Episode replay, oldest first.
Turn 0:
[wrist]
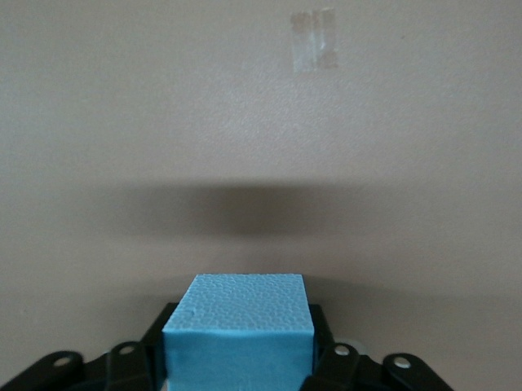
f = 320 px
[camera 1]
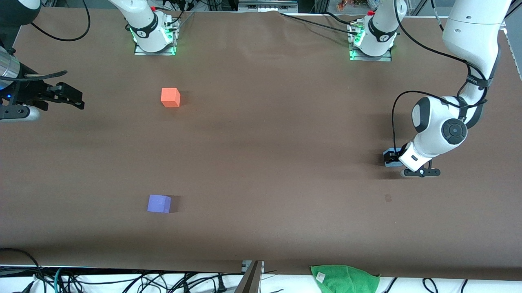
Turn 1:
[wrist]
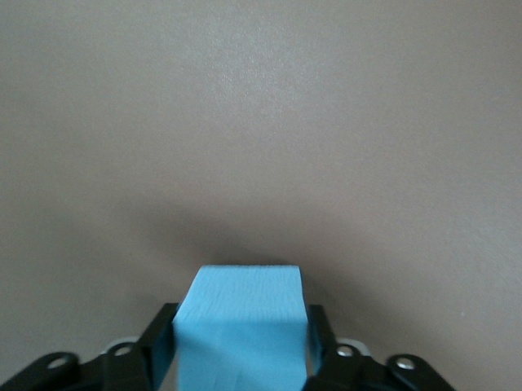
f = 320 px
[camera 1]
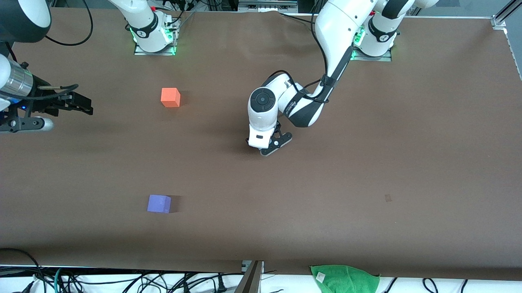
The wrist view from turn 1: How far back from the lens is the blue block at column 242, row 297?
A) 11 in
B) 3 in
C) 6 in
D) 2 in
C
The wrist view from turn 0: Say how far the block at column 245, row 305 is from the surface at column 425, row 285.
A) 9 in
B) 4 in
B
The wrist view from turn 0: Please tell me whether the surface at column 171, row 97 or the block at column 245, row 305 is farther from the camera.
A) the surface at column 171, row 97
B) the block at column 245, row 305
A
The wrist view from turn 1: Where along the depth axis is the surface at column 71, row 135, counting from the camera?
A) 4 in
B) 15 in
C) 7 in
C
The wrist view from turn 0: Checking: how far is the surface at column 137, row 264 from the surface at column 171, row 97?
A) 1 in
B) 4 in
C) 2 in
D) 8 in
B
